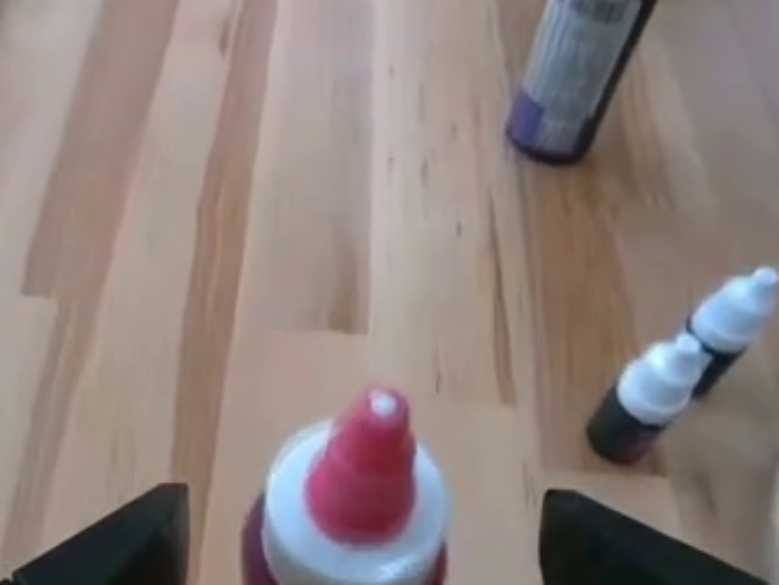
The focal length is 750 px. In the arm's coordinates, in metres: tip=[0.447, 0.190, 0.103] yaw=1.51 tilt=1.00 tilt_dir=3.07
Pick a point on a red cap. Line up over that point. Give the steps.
Red cap: at (360, 481)
Spot straight below the gripper: (381, 527)
Offset right in the picture ≈ -0.004 m
Offset up in the picture ≈ -0.002 m
Picture right, in the arm's axes = (cos(yaw), sin(yaw)) = (cos(1.51), sin(1.51)) = (0.061, 0.998)
Picture up, in the arm's axes = (-sin(yaw), cos(yaw)) = (-0.998, 0.061)
Move = offset right × picture right + offset up × picture up = -0.004 × (0.061, 0.998) + (-0.002) × (-0.998, 0.061) = (0.002, -0.004) m
New position = tip + move = (0.447, 0.190) + (0.002, -0.004) = (0.449, 0.186) m
Length of the move = √(0.002² + (-0.004)²) = 0.004 m
Lined up before moving (within 0.02 m)? 0.004 < 0.02, so yes
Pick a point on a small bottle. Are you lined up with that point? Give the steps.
Small bottle: at (648, 398)
Spot straight below the gripper: (381, 527)
Offset right in the picture ≈ 0.079 m
Offset up in the picture ≈ 0.068 m
Picture right, in the arm's axes = (cos(yaw), sin(yaw)) = (cos(1.51), sin(1.51)) = (0.061, 0.998)
Picture up, in the arm's axes = (-sin(yaw), cos(yaw)) = (-0.998, 0.061)
Move = offset right × picture right + offset up × picture up = 0.079 × (0.061, 0.998) + 0.068 × (-0.998, 0.061) = (-0.063, 0.083) m
New position = tip + move = (0.447, 0.190) + (-0.063, 0.083) = (0.384, 0.273) m
Length of the move = √((-0.063)² + 0.083²) = 0.104 m
Lined up (within 0.02 m)? 0.104 ≥ 0.02, so no
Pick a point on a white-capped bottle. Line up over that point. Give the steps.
White-capped bottle: at (731, 316)
Spot straight below the gripper: (381, 527)
Offset right in the picture ≈ 0.108 m
Offset up in the picture ≈ 0.093 m
Picture right, in the arm's axes = (cos(yaw), sin(yaw)) = (cos(1.51), sin(1.51)) = (0.061, 0.998)
Picture up, in the arm's axes = (-sin(yaw), cos(yaw)) = (-0.998, 0.061)
Move = offset right × picture right + offset up × picture up = 0.108 × (0.061, 0.998) + 0.093 × (-0.998, 0.061) = (-0.086, 0.113) m
New position = tip + move = (0.447, 0.190) + (-0.086, 0.113) = (0.361, 0.303) m
Length of the move = √((-0.086)² + 0.113²) = 0.142 m
Lined up before moving (within 0.02 m)? 0.142 ≥ 0.02, so no
